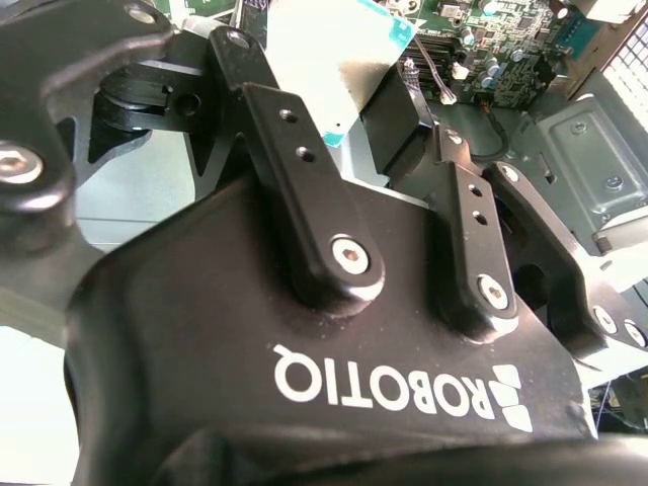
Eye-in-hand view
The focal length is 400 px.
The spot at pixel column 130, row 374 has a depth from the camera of 5.6 cm.
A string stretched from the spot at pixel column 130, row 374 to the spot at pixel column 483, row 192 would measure 9.7 cm.
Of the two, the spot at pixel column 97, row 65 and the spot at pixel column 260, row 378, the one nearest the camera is the spot at pixel column 260, row 378.
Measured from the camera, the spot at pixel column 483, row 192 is 11.2 cm away.
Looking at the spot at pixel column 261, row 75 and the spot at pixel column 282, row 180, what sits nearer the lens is the spot at pixel column 282, row 180.
